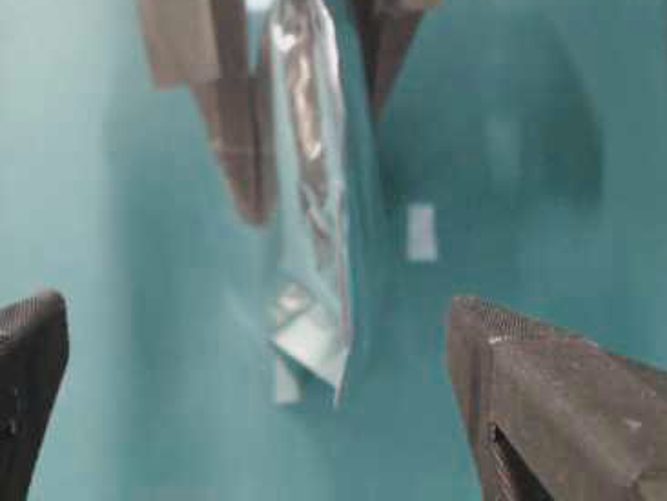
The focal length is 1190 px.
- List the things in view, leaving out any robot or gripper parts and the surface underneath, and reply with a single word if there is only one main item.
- Packet
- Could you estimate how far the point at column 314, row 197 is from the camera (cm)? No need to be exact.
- 22 centimeters.
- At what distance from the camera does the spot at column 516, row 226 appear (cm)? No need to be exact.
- 40 centimeters.
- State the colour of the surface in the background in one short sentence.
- The surface is teal.
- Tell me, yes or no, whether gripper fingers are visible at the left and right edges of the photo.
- Yes, on both sides.
